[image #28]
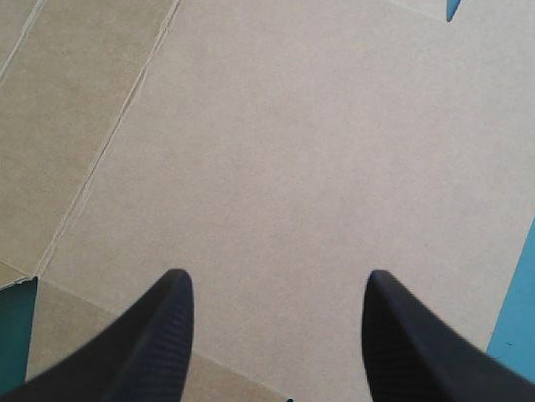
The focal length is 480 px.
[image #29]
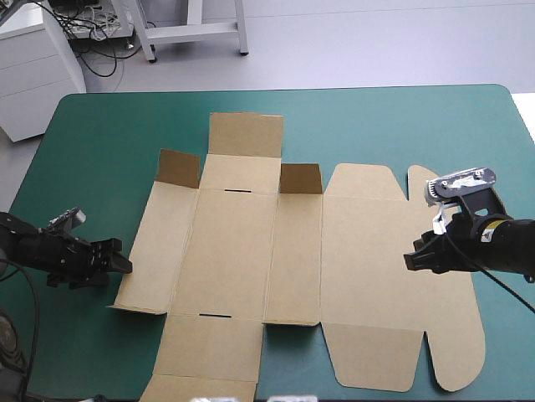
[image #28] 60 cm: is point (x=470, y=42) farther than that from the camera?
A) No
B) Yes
A) No
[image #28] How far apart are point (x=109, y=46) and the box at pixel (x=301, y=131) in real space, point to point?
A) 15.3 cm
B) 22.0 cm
A) 15.3 cm
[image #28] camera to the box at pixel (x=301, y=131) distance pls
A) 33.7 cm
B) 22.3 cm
A) 33.7 cm
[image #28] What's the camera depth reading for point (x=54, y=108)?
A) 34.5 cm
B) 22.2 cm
A) 34.5 cm
